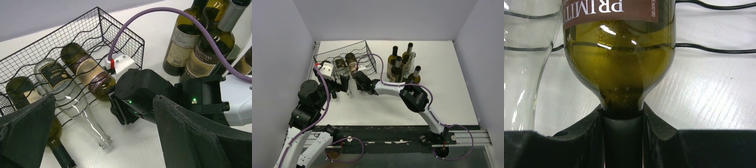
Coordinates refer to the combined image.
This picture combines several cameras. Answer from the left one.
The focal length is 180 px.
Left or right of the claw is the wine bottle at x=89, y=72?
left
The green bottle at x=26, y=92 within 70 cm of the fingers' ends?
yes
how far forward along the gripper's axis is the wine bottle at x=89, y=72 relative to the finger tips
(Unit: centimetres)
about 24 cm
